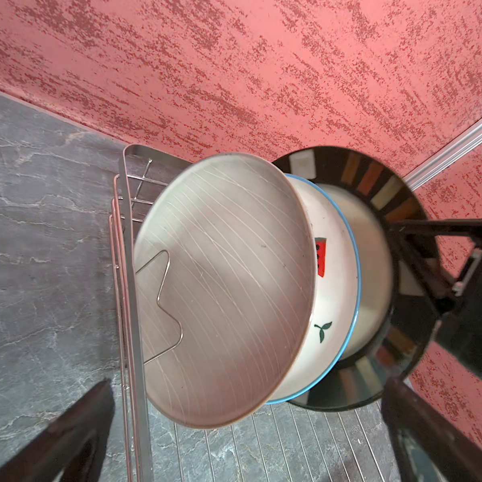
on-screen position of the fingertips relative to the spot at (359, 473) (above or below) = Above.
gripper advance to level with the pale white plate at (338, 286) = 13.5 centimeters.
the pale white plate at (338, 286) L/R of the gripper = Right.
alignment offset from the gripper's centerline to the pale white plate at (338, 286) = Right 8.2 centimeters, down 5.5 centimeters.
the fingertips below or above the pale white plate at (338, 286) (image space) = Below.
